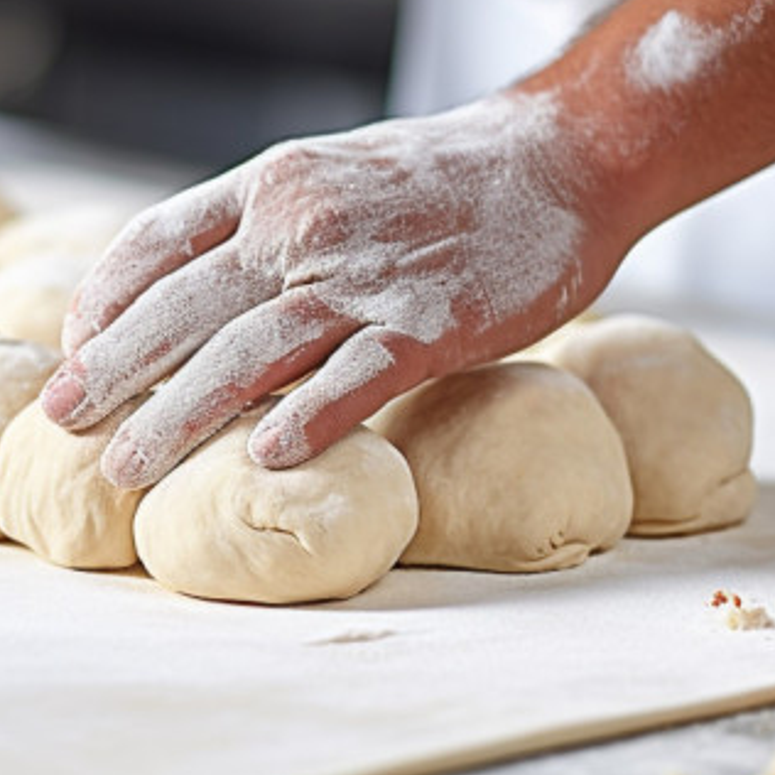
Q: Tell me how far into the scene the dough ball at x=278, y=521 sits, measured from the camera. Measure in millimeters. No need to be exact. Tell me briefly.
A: 998 millimeters from the camera.
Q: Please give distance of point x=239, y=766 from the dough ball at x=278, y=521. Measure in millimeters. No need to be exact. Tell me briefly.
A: About 122 millimeters apart.
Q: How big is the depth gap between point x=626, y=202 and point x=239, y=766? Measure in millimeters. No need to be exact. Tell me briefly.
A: Around 154 millimeters, I think.
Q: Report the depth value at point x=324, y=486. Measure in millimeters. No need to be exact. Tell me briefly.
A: Approximately 1006 millimeters.
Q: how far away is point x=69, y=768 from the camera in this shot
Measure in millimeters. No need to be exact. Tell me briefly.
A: 889 millimeters from the camera.
